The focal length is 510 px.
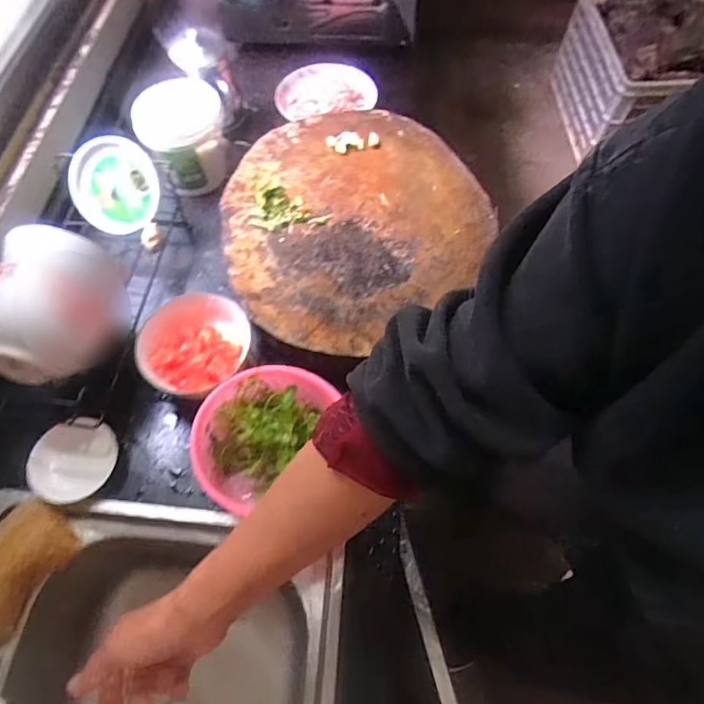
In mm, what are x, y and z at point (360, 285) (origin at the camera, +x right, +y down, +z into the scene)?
(9, -83, 650)

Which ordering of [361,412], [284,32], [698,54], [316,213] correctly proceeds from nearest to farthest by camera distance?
[361,412] < [316,213] < [284,32] < [698,54]

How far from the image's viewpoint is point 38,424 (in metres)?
0.603

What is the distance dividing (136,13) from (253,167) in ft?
1.425

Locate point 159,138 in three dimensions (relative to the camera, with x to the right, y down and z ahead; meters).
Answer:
(-0.283, -0.312, 0.733)

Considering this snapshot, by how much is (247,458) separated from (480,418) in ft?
1.191

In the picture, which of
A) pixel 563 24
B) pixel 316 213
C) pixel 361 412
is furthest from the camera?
pixel 563 24

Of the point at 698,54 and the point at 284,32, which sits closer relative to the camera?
the point at 284,32

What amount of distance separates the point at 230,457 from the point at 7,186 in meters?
0.482

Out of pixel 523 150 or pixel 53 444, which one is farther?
pixel 523 150

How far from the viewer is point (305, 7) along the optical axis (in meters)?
0.832

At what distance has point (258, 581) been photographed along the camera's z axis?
39.0cm

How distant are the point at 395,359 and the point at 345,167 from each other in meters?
0.473

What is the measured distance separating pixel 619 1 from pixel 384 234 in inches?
56.21

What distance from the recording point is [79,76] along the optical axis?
2.527 feet

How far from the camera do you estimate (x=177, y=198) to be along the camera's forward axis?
0.756 meters

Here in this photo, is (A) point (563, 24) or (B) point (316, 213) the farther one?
(A) point (563, 24)

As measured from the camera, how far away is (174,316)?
0.629m

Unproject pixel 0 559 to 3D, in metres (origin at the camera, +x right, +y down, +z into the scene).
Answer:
(-0.362, 0.214, 0.500)

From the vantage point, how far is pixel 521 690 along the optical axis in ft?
3.494

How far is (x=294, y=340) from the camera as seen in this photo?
0.613 m

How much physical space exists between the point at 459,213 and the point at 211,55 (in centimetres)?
45.7

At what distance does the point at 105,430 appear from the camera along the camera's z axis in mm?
587
